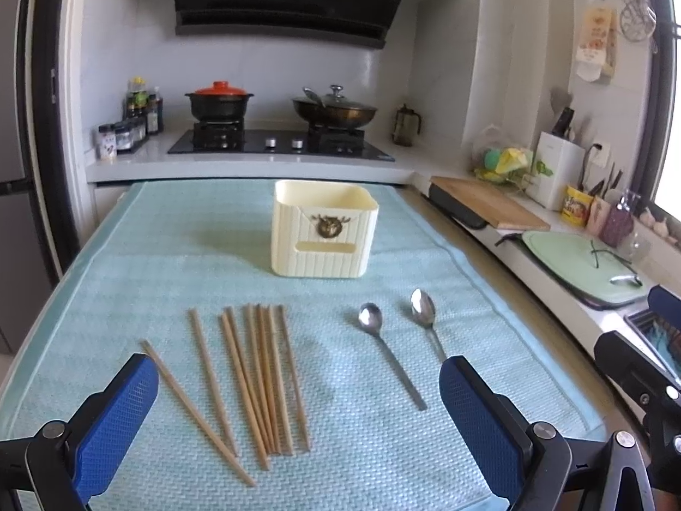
- Judging by the image, how wide do you think the cream utensil holder seen at (321, 222) is? A rough figure will do. Don't use digits.
- sixteen centimetres
- How far is it from the wooden chopstick seen at (228, 455) over to the stove seen at (210, 138)? A rough figure will do. Don't use digits.
- one hundred four centimetres
- ok so the cream utensil holder seen at (321, 222) and the wooden chopstick seen at (228, 455), which one is further away from the camera in this shot
- the cream utensil holder
